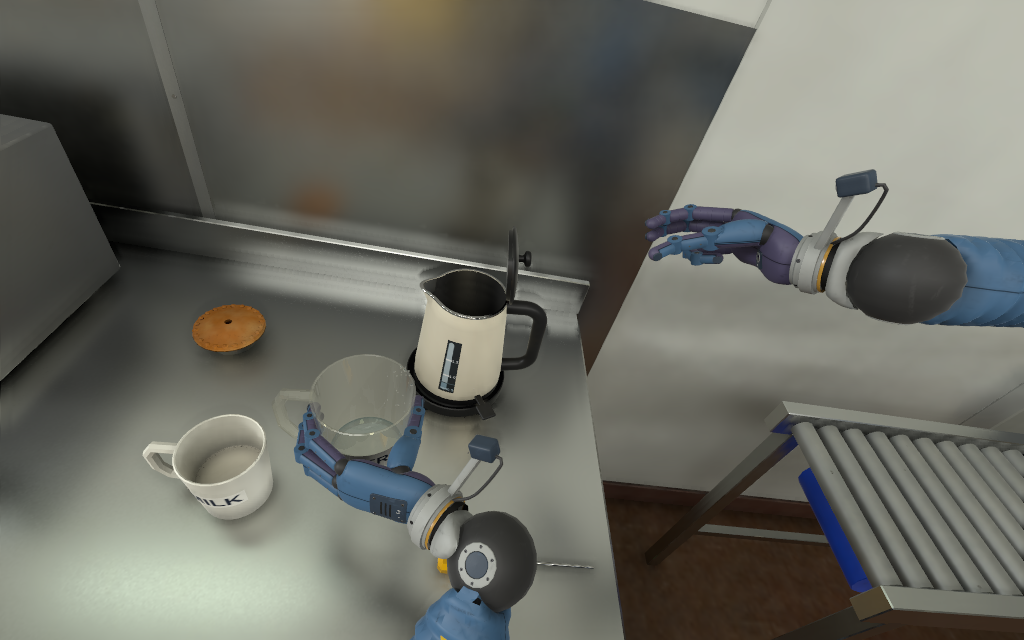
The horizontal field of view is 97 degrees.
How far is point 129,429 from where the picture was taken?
0.664m

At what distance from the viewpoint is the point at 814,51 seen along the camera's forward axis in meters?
0.711

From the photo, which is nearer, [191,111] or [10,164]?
[10,164]

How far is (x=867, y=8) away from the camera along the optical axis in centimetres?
67.2

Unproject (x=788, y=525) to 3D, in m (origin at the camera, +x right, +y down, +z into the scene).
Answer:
(1.098, 0.816, 1.796)

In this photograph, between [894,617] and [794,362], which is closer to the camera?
[894,617]

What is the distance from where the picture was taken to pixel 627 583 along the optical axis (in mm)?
1515

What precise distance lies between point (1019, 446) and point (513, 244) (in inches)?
51.68

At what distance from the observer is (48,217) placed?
2.297ft

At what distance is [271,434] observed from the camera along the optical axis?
702 millimetres

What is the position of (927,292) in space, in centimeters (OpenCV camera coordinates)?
(35.8, -2.4, 39.0)

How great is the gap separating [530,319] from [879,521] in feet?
2.504

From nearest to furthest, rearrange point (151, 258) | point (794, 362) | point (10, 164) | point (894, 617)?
point (10, 164), point (894, 617), point (151, 258), point (794, 362)

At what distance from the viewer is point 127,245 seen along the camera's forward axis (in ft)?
3.059

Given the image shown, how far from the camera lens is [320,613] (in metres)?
0.551

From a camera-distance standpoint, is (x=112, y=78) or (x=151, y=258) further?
(x=151, y=258)

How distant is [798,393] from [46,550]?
5.173 feet

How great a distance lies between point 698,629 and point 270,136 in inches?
70.81

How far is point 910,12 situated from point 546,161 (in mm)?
579

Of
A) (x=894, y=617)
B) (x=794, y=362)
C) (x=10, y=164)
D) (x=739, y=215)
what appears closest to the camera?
(x=739, y=215)

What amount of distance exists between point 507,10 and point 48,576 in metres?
0.938

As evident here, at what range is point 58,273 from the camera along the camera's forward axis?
732 millimetres

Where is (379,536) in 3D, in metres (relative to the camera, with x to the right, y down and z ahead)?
(-0.184, 0.300, 0.627)
